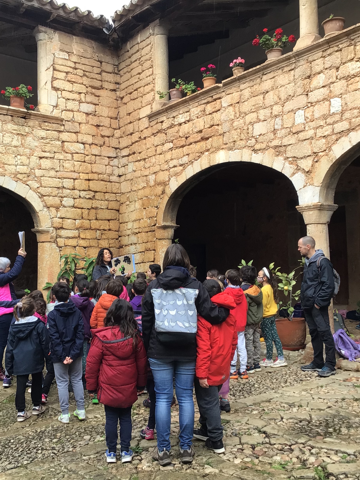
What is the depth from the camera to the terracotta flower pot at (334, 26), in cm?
580.5
